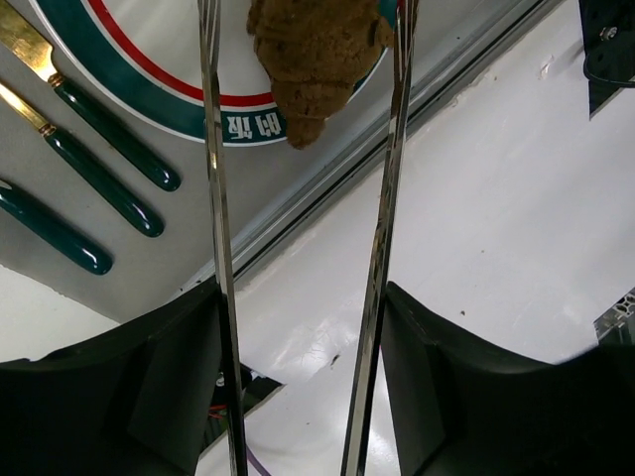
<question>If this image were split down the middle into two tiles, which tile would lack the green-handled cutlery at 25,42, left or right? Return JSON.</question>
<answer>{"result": "right"}</answer>
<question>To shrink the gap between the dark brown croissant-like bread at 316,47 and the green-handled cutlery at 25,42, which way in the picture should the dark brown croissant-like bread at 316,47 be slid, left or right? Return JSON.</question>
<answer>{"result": "left"}</answer>
